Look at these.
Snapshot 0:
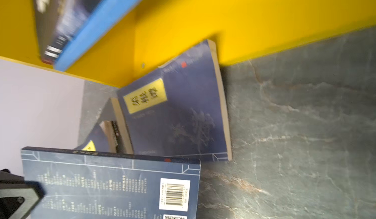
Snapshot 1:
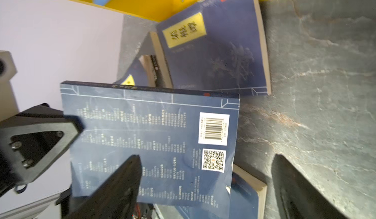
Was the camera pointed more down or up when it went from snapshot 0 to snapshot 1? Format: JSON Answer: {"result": "down"}
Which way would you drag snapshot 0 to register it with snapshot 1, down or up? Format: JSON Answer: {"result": "up"}
